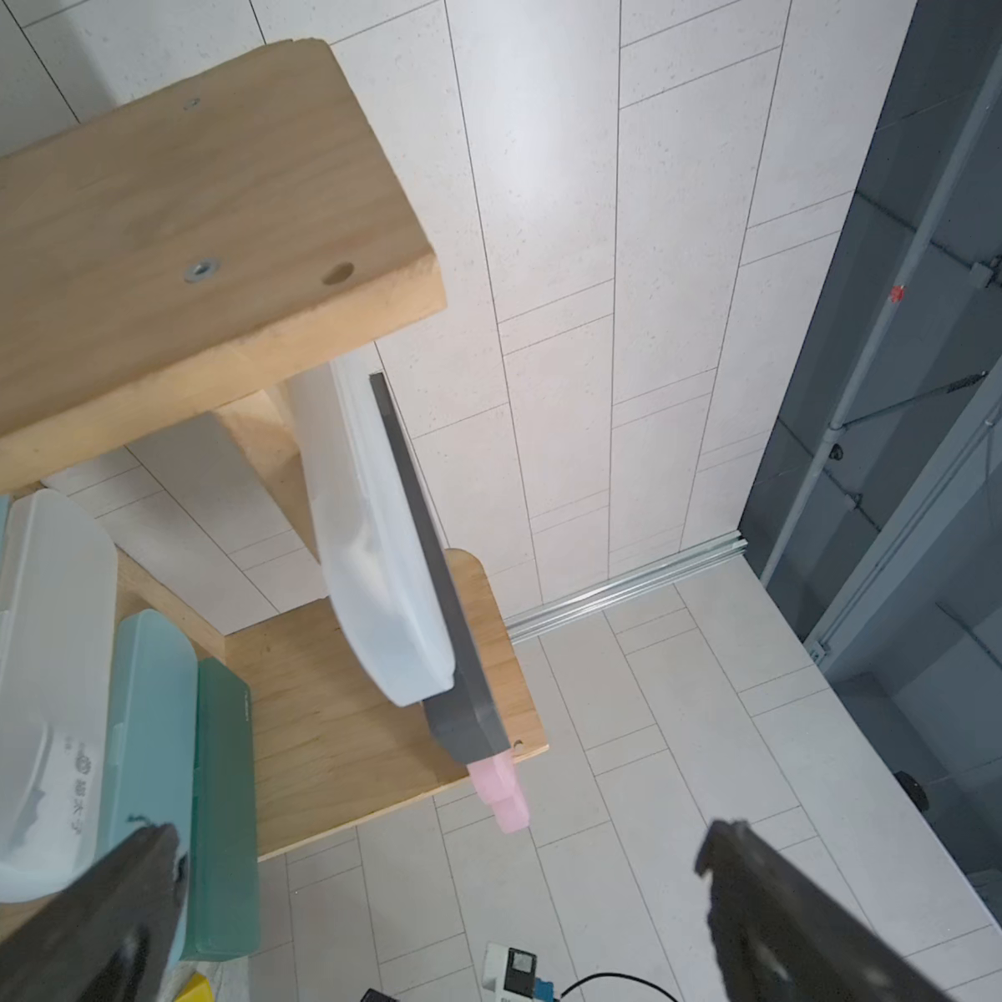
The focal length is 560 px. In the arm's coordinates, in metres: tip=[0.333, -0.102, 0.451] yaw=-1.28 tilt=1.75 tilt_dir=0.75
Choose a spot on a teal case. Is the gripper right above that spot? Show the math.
Teal case: at (225, 895)
Where the gripper would land: left of the image
Error right in the image ≈ 0.108 m
Error up in the image ≈ 0.287 m
Image right, in the arm's axes = (cos(yaw), sin(yaw)) = (cos(-1.28), sin(-1.28)) = (0.287, -0.958)
Image up, in the arm's axes = (-sin(yaw), cos(yaw)) = (0.958, 0.287)
Move = error right · image right + error up · image up = 0.108 · (0.287, -0.958) + 0.287 · (0.958, 0.287) = (0.306, -0.021) m
New position = tip + move = (0.333, -0.102) + (0.306, -0.021) = (0.639, -0.123) m
Length of the move = √(0.306² + (-0.021)²) = 0.307 m
Lined up (within 0.02 m)? 0.307 ≥ 0.02, so no
